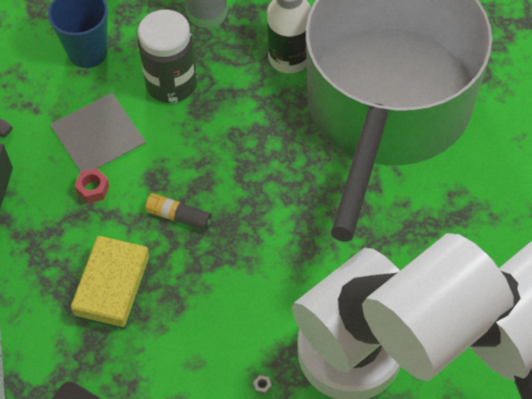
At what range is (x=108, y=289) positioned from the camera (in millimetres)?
1185

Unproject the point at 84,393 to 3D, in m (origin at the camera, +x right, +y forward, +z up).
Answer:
(-0.182, 1.149, -0.195)

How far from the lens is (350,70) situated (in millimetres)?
1347

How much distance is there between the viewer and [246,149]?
1.300 m

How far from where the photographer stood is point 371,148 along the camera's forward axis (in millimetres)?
1151

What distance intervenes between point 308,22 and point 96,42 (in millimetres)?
253

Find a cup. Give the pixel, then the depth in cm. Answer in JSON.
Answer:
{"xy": [81, 20], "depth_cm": 135.7}

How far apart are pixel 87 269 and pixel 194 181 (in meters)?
0.164

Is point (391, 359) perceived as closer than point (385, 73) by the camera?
Yes

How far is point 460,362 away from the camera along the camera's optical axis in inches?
45.99

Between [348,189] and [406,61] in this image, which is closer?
[348,189]

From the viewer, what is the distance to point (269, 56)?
1.349 meters

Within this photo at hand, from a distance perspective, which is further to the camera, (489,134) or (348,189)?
(489,134)

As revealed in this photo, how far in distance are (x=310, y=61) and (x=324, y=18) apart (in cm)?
9.4

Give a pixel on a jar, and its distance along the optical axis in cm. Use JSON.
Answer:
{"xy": [167, 56], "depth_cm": 125.2}

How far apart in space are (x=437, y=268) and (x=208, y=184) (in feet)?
1.440

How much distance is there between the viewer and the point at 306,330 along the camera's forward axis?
3.580ft

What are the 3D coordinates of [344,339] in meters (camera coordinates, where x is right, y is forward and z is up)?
(0.071, 1.033, -0.126)

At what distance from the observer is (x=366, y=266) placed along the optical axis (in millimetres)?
1063
